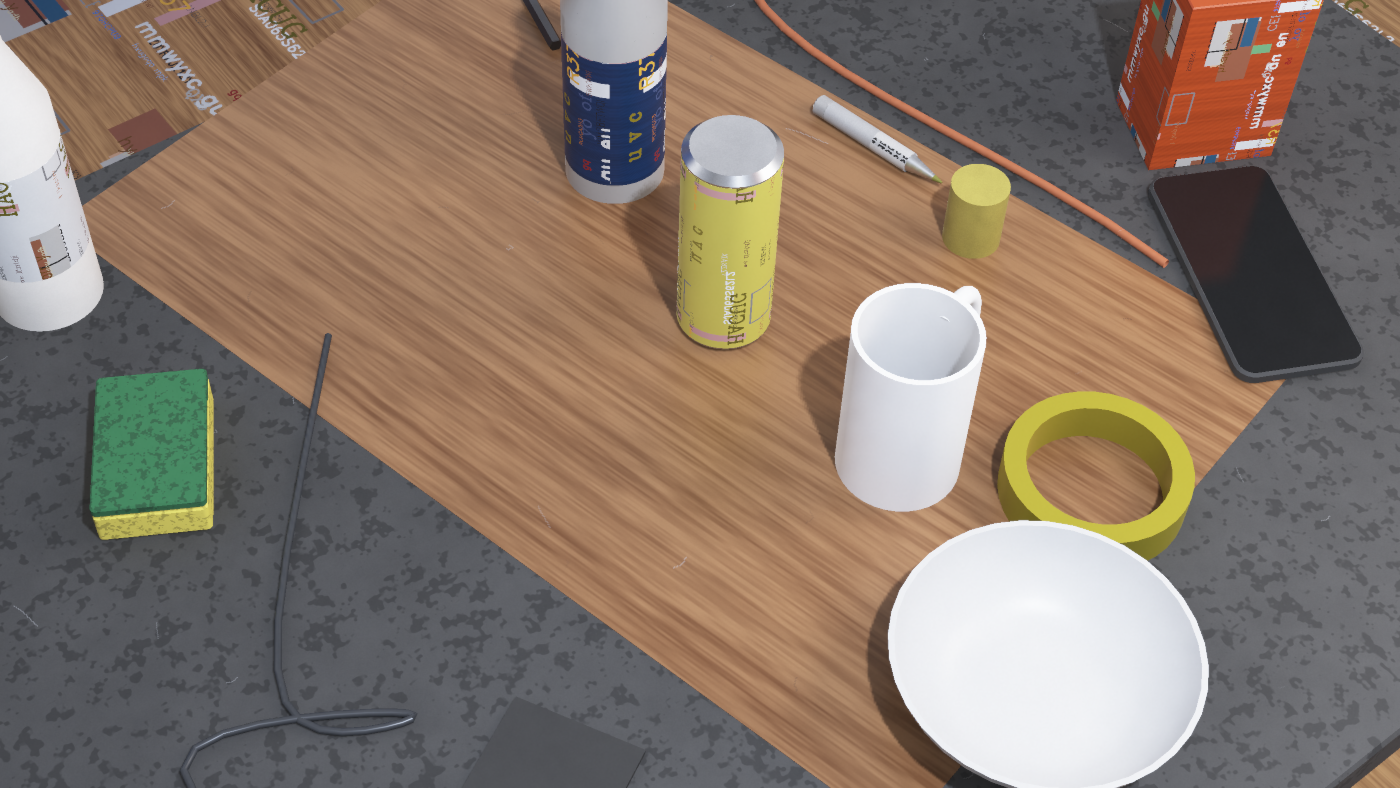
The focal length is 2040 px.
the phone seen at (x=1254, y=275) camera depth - 116.8 cm
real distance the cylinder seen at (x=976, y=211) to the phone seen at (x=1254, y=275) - 16.6 cm
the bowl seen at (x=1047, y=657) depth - 100.6 cm
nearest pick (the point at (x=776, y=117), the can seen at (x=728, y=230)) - the can seen at (x=728, y=230)
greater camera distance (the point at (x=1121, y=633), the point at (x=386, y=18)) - the point at (x=386, y=18)
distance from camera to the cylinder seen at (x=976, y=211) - 115.2 cm
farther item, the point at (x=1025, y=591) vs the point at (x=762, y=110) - the point at (x=762, y=110)
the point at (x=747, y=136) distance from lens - 104.8 cm
